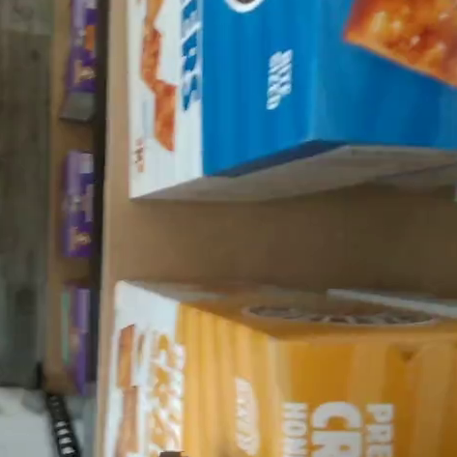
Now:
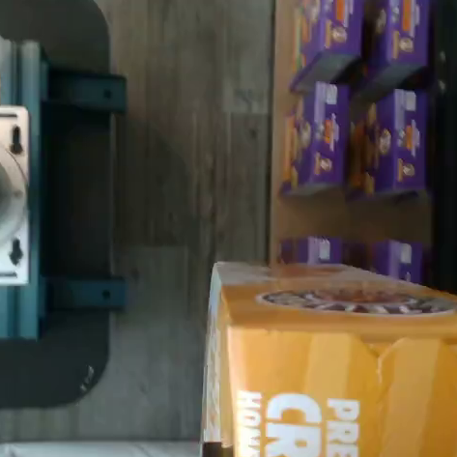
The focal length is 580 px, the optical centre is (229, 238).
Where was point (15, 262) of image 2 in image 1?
out of view
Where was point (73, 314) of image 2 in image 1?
out of view
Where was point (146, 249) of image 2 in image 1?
out of view
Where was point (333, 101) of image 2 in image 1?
[95, 5]
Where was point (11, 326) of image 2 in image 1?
out of view
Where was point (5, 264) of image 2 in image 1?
out of view
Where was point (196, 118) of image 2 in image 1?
out of view
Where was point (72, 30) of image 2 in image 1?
out of view
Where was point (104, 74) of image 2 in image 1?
out of view
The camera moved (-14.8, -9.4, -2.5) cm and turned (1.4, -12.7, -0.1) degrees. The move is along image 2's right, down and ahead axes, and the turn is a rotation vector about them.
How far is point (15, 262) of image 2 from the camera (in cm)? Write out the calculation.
In image 1: out of view, so can't triangulate
Depth by eye ≈ 63.2 cm
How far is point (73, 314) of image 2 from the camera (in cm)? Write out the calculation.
In image 1: out of view, so can't triangulate
Depth by eye ≈ 70.5 cm
